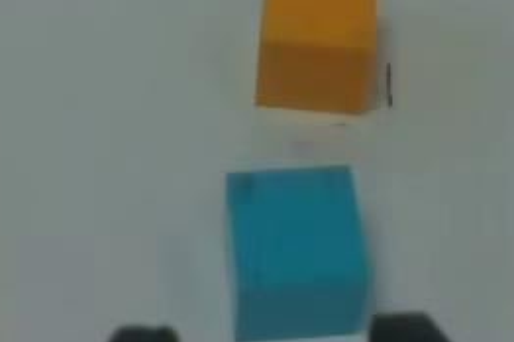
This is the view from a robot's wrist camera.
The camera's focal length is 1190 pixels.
> In top-left-origin pixel coordinates, would checking whether the y of the orange cube seen at (320,30) is below the y of the blue cube seen at (297,252) numerically return true? Format: JSON
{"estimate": "yes"}
> Viewing this photo on a small screen that starts at the top and scrolls down, which of the orange cube seen at (320,30) or the blue cube seen at (297,252) comes into view last? Format: JSON
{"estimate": "the blue cube"}
